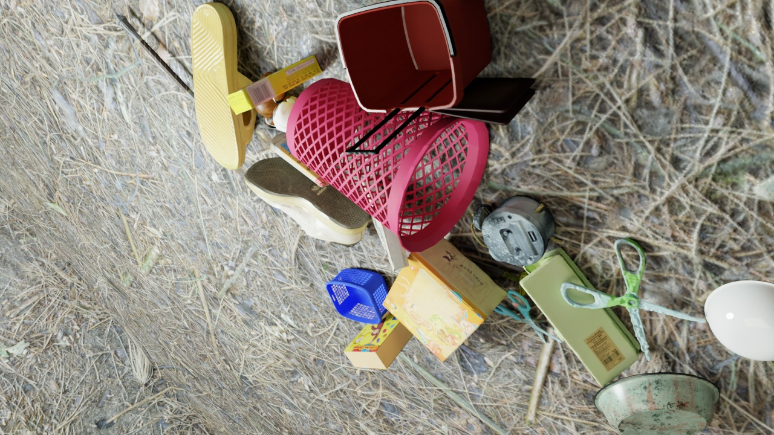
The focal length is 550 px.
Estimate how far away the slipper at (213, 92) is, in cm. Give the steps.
Opposite edges: (211, 2), (234, 170)
Real size across the view ≈ 27.9 cm
Size in the image = √((234 - 211)² + (170 - 2)²) = 170 px
Depth = focal length · real size / size in the image = 550 · 27.9 / 170 = 90.3 cm
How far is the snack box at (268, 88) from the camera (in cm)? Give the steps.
Opposite edges: (230, 107), (318, 63)
Real size across the view ≈ 13.8 cm
Size in the image = √((318 - 230)² + (107 - 63)²) = 98 px
Depth = focal length · real size / size in the image = 550 · 13.8 / 98 = 77.4 cm
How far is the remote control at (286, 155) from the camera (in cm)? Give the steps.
Opposite edges: (276, 135), (321, 187)
Real size across the view ≈ 11.6 cm
Size in the image = √((321 - 276)² + (187 - 135)²) = 69 px
Depth = focal length · real size / size in the image = 550 · 11.6 / 69 = 92.5 cm
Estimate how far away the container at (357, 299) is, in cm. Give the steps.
Opposite edges: (326, 288), (388, 288)
Real size across the view ≈ 11.8 cm
Size in the image = 388 - 326 = 62 px
Depth = focal length · real size / size in the image = 550 · 11.8 / 62 = 104.7 cm
